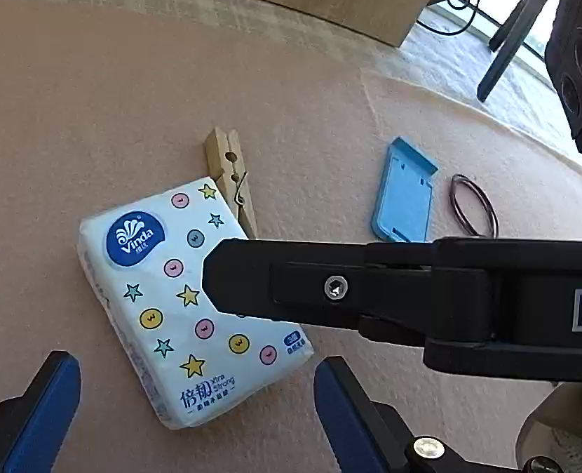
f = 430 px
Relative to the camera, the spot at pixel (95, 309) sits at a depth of 14.2cm.
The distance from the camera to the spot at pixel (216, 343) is 13.0cm.
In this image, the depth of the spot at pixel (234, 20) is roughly 26.2cm.
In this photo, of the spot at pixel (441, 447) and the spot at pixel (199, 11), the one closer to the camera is the spot at pixel (441, 447).
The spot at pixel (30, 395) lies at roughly 8.0cm from the camera.
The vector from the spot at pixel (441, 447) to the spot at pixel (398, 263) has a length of 4.0cm.
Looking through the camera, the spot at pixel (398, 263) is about 9.1cm away.
